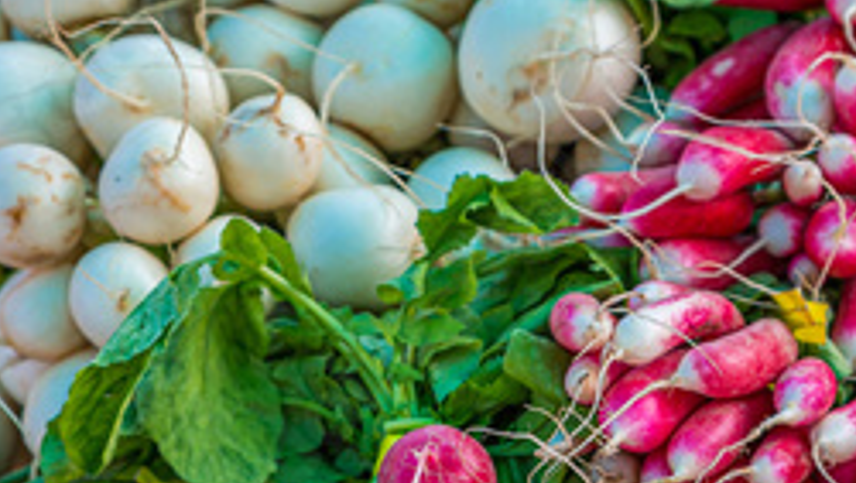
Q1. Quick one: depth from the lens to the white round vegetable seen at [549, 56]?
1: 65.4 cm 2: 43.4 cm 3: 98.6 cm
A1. 2

